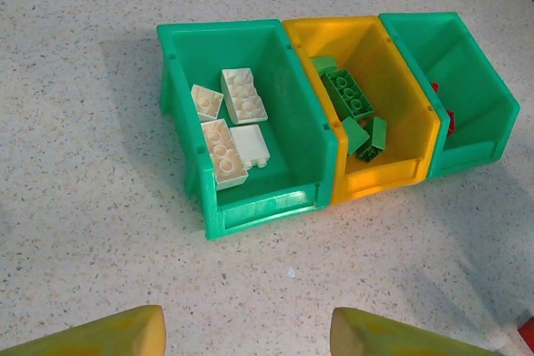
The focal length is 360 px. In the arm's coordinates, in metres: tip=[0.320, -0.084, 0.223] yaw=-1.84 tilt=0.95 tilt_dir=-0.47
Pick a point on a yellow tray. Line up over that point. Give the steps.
Yellow tray: pixel (379, 179)
Spot straight below the gripper: (176, 351)
Error right in the image ≈ 0.176 m
Error up in the image ≈ 0.155 m
Image right, in the arm's axes = (cos(yaw), sin(yaw)) = (cos(-1.84), sin(-1.84)) = (-0.266, -0.964)
Image up, in the arm's axes = (-sin(yaw), cos(yaw)) = (0.964, -0.266)
Move = error right · image right + error up · image up = 0.176 · (-0.266, -0.964) + 0.155 · (0.964, -0.266) = (0.103, -0.211) m
Goal = tip + move = (0.320, -0.084) + (0.103, -0.211) = (0.423, -0.295) m
Length of the move = √(0.103² + (-0.211)²) = 0.235 m
Already lined up (within 0.02 m)? 0.235 ≥ 0.02, so no
